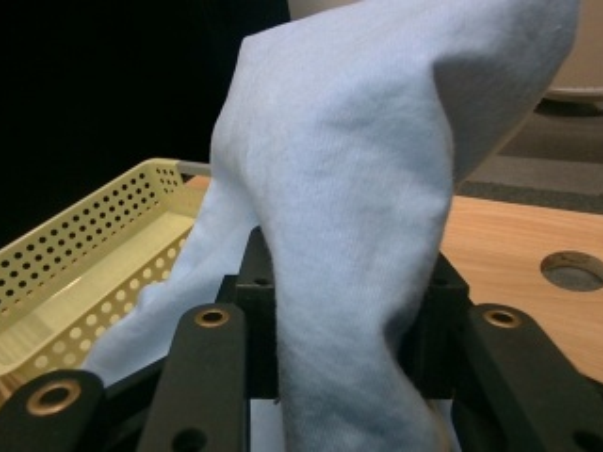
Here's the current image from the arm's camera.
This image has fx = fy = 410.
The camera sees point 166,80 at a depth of 1527 mm.
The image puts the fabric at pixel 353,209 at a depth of 73 mm.
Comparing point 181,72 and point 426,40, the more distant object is point 181,72.
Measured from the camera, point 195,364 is 61 mm away.
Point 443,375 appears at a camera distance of 81 mm.
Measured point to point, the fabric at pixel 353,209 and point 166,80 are 1636 mm apart.
